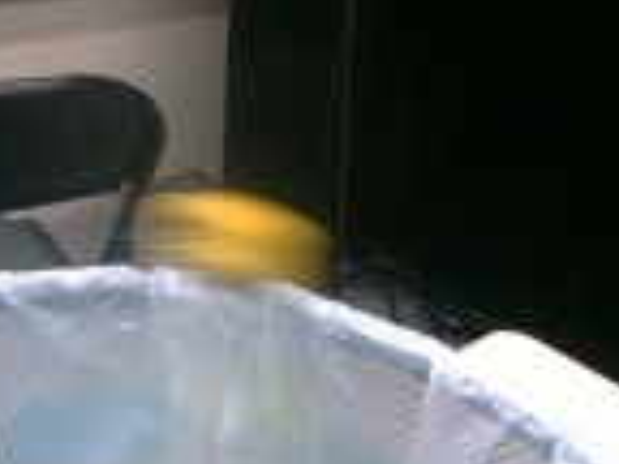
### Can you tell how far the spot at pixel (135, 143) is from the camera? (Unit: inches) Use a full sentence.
From the viewpoint of this photo, the spot at pixel (135, 143) is 39.4 in away.

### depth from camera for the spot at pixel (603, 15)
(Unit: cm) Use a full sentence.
The range from the camera to the spot at pixel (603, 15) is 141.1 cm.

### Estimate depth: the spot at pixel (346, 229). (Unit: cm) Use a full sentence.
The z-distance from the camera to the spot at pixel (346, 229) is 179.3 cm.

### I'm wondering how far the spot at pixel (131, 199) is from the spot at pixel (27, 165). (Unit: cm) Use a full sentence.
Taking depth into account, the spot at pixel (27, 165) and the spot at pixel (131, 199) are 17.2 cm apart.

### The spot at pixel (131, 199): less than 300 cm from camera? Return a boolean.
True

